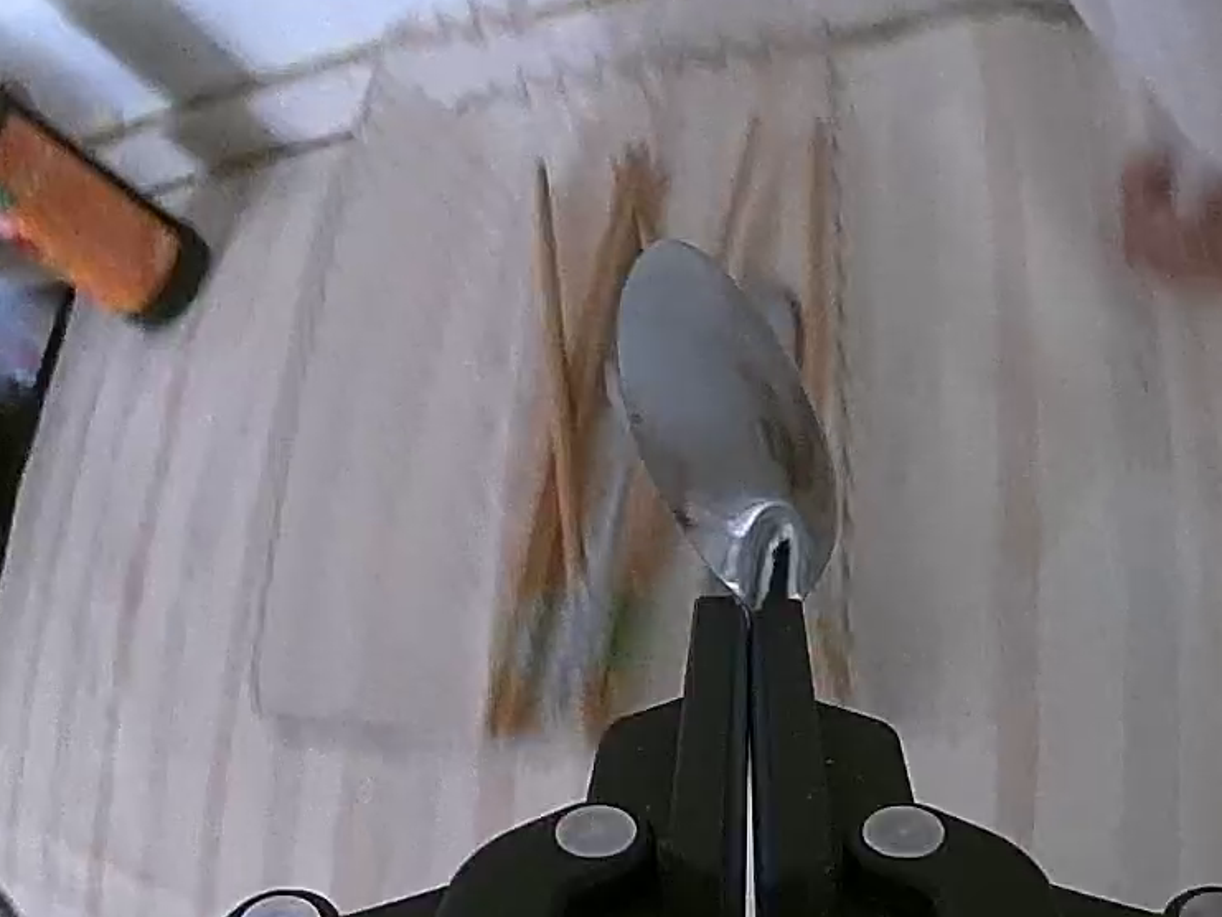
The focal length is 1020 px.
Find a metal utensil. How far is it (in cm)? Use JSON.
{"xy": [729, 432], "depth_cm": 13.9}
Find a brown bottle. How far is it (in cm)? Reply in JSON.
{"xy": [5, 165], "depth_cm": 35.2}
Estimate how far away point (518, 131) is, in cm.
43.7
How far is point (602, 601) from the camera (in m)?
0.334
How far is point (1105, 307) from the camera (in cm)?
32.3
